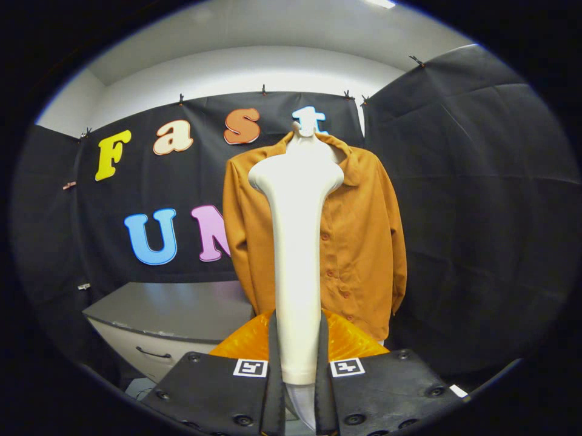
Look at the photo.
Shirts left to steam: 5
<question>Estimate how far from the lens the spot at (449,184) is. Report lengths in centimeters. Digits only.</question>
<answer>57.8</answer>
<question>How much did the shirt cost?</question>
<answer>I can't tell the shirt's price from a photo.</answer>
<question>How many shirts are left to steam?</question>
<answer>5 shirts</answer>
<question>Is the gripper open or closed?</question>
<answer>Closed around an object</answer>
<question>Work out how far the grey cabinet at (168,318) is from the camera's viewpoint. Report lengths in centimeters. Digits only.</question>
<answer>33.8</answer>
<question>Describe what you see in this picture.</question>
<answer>A white handheld device is in front of an orange-brown shirt hung up before black curtains, with colourful letters on the curtain and a grey-topped cabinet to the left.</answer>
<question>In terms of distance to the camera, which is greater: the orange-brown buttoned shirt at (360,241) or the white garment steamer at (296,241)?</question>
<answer>orange-brown buttoned shirt</answer>
